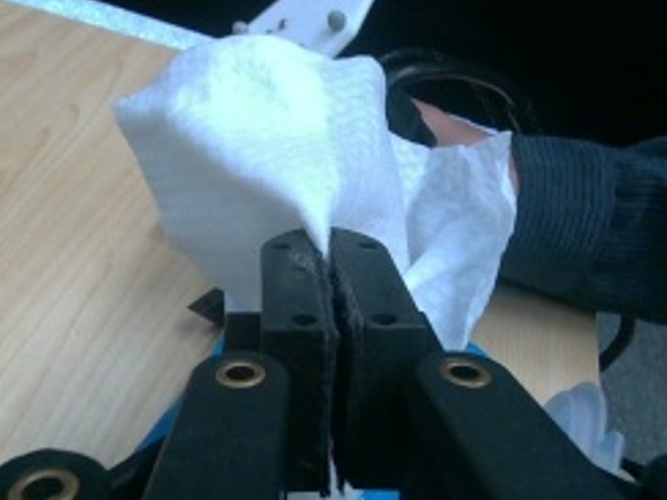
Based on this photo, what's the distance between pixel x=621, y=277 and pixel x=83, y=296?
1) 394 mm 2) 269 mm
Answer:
2
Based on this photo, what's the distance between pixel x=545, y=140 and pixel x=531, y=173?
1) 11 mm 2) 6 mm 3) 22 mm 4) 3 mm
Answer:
3
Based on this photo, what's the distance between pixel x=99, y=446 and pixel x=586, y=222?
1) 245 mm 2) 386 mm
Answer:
1
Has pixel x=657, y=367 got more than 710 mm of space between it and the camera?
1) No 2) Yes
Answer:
2
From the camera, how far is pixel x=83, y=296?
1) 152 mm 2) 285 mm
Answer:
2
